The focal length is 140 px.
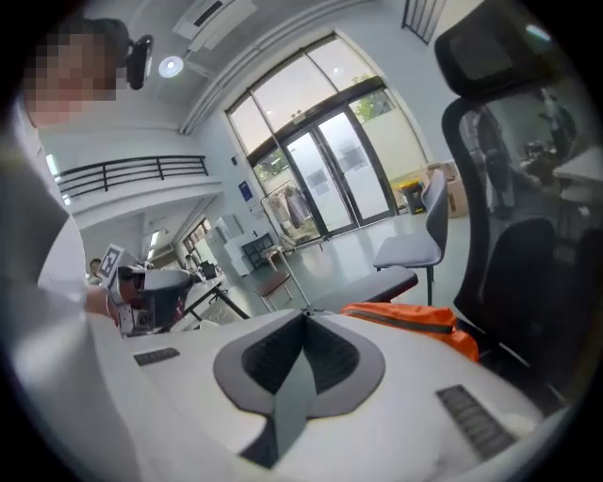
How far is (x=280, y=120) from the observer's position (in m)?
2.50

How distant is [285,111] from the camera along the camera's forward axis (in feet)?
7.89

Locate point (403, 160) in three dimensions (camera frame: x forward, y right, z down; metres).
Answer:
(2.097, 1.826, -1.480)

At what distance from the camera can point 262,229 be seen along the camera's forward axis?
322.8cm

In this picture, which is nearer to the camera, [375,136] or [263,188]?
[375,136]

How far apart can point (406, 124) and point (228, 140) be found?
12.561 ft

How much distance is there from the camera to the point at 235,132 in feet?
9.23

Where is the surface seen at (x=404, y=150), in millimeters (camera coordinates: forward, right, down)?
(2015, 1830, -1658)

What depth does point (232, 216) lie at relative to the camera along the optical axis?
3367mm

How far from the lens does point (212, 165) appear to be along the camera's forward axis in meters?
3.16

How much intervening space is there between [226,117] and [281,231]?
3.31 meters

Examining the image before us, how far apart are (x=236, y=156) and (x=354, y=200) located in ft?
9.29

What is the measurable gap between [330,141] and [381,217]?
1.82 m

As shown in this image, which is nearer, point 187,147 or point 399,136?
point 399,136

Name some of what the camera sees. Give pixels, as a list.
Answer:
- bag (415, 320)

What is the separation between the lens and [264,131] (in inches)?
104.37

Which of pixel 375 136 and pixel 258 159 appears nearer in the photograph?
pixel 375 136

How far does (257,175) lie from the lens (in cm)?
310.9
